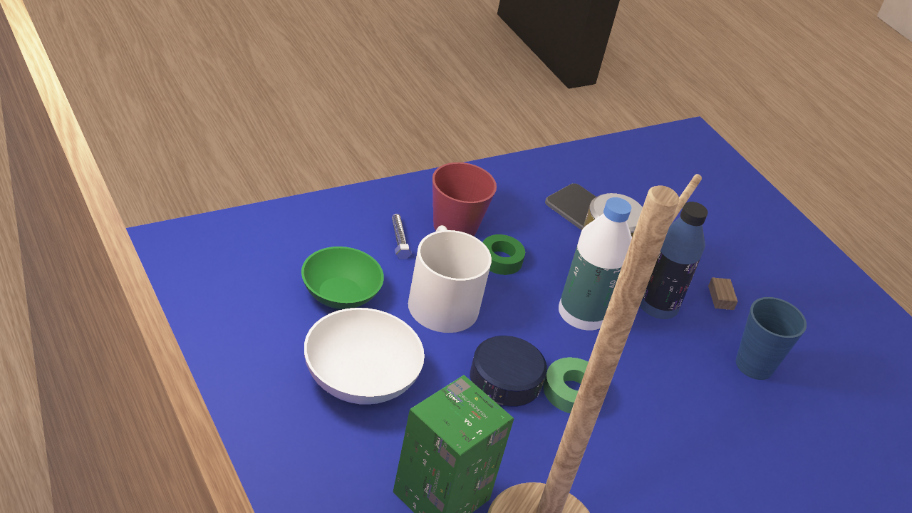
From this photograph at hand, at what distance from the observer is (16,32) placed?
1.02 metres

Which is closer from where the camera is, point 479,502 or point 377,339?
point 479,502

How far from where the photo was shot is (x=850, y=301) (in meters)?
1.50

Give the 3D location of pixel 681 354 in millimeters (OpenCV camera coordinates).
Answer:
(278, 121, 1376)

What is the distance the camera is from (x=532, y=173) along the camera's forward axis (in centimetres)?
160.6

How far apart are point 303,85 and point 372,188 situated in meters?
1.44

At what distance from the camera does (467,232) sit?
145.9 centimetres

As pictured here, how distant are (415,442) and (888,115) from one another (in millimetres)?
2599

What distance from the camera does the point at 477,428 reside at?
3.484 ft

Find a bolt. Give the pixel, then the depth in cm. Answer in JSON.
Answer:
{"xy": [400, 239], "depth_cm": 143.0}

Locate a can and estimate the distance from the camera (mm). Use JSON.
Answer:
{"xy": [509, 370], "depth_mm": 1261}

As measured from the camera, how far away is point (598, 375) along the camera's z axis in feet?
3.17

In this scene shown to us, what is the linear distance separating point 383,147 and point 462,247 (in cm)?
141.8

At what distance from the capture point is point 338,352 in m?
1.28

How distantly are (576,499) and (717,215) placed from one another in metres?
0.59

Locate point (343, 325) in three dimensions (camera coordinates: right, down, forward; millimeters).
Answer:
(-130, 79, 1285)

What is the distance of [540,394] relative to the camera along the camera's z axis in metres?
1.29

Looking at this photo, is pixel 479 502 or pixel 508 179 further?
pixel 508 179

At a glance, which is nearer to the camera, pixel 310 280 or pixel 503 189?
pixel 310 280
